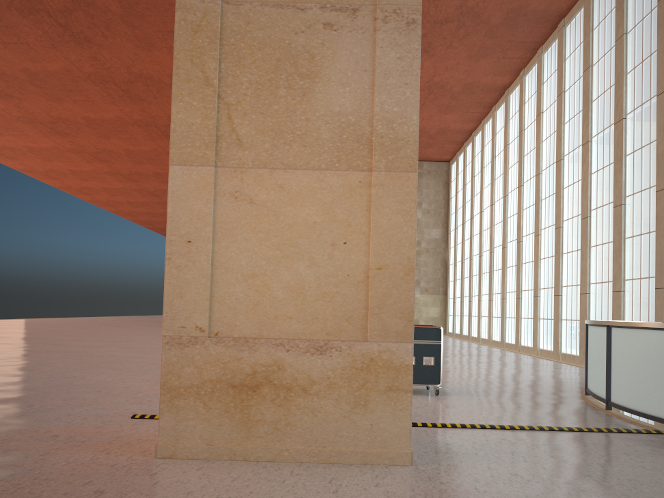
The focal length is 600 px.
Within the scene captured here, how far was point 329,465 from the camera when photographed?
6.93 m

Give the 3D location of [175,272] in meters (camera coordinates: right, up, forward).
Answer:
(-1.89, -0.29, 7.29)

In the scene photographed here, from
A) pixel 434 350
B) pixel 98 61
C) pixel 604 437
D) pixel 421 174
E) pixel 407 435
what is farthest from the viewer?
pixel 421 174

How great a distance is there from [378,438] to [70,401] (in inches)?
263

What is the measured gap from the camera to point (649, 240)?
2244cm

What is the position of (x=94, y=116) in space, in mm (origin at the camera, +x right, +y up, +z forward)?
(-19696, 10960, 50956)

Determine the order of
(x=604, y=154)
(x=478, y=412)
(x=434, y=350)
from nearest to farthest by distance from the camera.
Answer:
(x=478, y=412)
(x=434, y=350)
(x=604, y=154)

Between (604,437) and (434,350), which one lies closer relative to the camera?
(604,437)

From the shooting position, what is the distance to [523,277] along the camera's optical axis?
122 ft

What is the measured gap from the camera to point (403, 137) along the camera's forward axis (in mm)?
7454

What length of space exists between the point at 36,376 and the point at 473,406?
1034 centimetres

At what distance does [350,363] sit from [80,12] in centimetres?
3251

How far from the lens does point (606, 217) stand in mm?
26162

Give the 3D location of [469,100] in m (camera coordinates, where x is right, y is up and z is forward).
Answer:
(9.96, 10.75, 44.49)

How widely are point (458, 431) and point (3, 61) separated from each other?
41489mm

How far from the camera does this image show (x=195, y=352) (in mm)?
7189

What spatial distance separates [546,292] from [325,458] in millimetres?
28517

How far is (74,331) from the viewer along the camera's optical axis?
38319mm

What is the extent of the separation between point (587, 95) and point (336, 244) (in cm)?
2533

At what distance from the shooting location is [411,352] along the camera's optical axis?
7190 mm

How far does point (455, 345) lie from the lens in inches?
1387

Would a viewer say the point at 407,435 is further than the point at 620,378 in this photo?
No

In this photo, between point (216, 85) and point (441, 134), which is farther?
point (441, 134)
